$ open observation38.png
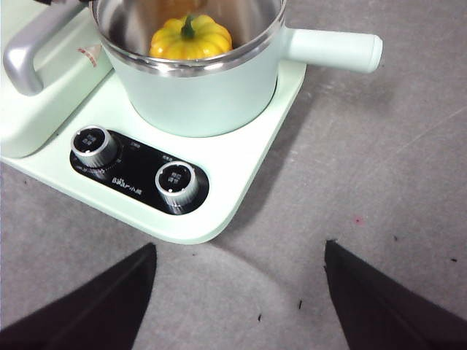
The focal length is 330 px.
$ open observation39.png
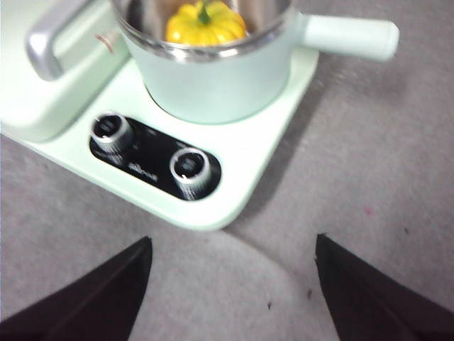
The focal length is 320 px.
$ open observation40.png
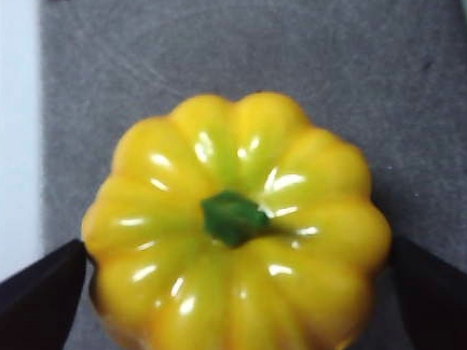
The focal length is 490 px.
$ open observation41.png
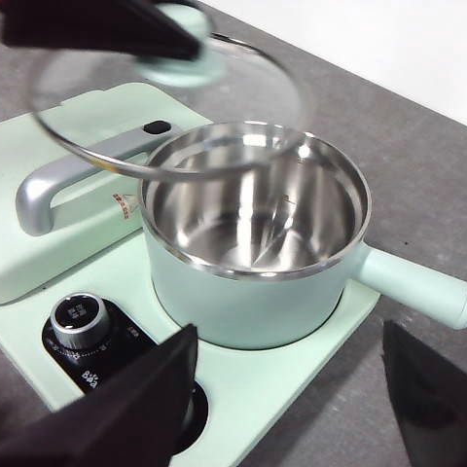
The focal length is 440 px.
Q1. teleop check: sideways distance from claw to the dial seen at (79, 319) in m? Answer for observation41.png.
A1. 0.14m left or so.

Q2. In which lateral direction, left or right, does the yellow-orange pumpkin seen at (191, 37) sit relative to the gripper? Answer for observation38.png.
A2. Left for the yellow-orange pumpkin seen at (191, 37).

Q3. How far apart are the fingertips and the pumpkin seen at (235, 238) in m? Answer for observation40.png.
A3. 0.02m in a straight line.

